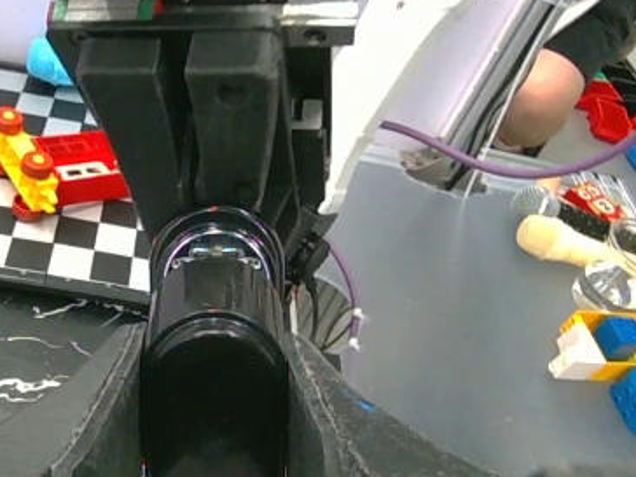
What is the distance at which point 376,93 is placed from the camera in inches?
19.78

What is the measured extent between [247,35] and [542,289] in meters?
0.701

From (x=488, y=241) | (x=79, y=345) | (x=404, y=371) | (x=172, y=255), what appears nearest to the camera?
(x=172, y=255)

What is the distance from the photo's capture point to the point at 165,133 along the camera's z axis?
0.581ft

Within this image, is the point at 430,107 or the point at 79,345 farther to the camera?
the point at 430,107

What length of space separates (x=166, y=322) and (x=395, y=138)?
796 millimetres

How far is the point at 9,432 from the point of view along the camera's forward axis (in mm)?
83

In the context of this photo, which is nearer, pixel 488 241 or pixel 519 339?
pixel 519 339

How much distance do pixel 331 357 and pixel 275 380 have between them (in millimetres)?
518

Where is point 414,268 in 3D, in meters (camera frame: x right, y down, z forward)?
(0.102, 0.032, 0.760)

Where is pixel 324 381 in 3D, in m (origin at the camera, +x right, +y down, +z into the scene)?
(0.001, 0.023, 0.111)

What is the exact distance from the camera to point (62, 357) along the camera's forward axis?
0.538 metres

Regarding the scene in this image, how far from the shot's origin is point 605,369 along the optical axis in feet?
2.346

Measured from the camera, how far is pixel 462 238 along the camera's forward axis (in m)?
0.820

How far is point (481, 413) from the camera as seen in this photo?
0.650 m

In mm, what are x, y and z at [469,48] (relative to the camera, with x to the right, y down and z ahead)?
(167, -214, 805)

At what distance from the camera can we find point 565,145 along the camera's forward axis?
99.93 inches

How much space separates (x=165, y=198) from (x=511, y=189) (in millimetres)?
786

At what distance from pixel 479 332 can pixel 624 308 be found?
175 mm

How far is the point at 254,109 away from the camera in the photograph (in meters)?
0.171

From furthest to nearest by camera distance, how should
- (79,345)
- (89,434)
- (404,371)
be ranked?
(404,371) > (79,345) > (89,434)

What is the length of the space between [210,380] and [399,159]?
0.786 metres

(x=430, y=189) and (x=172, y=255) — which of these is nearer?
(x=172, y=255)
